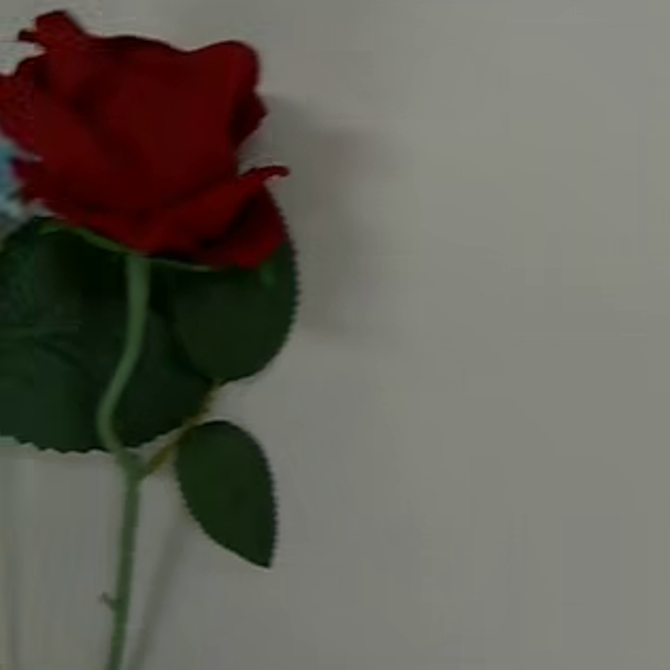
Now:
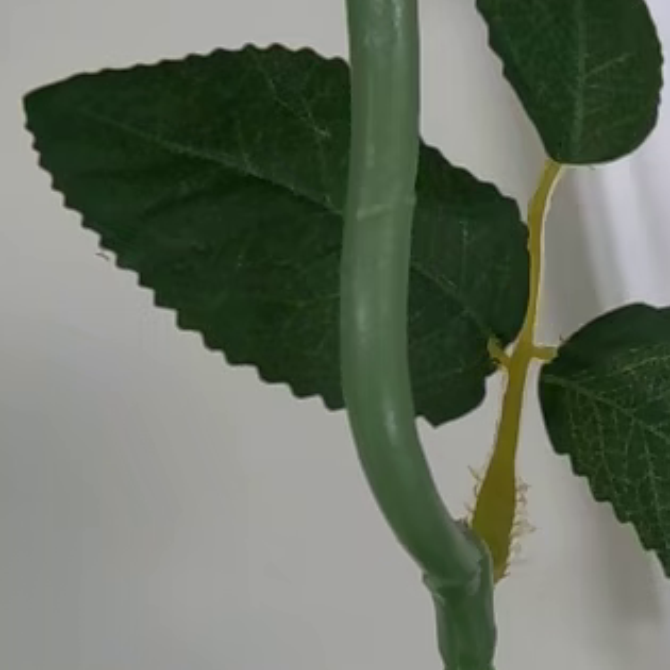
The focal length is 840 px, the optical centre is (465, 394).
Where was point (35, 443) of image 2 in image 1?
[344, 393]
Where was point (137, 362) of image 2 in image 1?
[476, 337]
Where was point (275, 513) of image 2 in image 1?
[576, 550]
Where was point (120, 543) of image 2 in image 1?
[399, 526]
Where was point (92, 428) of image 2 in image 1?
[407, 395]
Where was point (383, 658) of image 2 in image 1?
out of view
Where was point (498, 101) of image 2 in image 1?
out of view
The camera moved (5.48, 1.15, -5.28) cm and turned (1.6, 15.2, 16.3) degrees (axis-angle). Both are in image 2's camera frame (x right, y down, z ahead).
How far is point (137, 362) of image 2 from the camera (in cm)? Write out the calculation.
Same point in image 1: (476, 337)
Lens distortion: small
Without the rotation = (476, 337) rotated by (-1.6, -15.2, -16.3) degrees = (238, 390)
Shift in x = 238 - 137 = 101 px
Pixels from centre = 238 - 465 = -227 px
Depth = (focal length × move right - pixels from centre × move ahead) / shift = (840 × 5.48 - (-227) × (-5.28)) / 101 = (4603.2 - 1198.56) / 101 = 3404.64 / 101 = 33.7 cm
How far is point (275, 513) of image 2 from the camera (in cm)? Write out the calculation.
Same point in image 1: (576, 550)
Lens distortion: small
Without the rotation = (576, 550) rotated by (-1.6, -15.2, -16.3) degrees = (398, 567)
Shift in x = 398 - 275 = 123 px
Pixels from centre = 398 - 465 = -67 px
Depth = (focal length × move right - pixels from centre × move ahead) / shift = (840 × 5.48 - (-67) × (-5.28)) / 123 = (4603.2 - 353.76) / 123 = 4249.44 / 123 = 34.5 cm
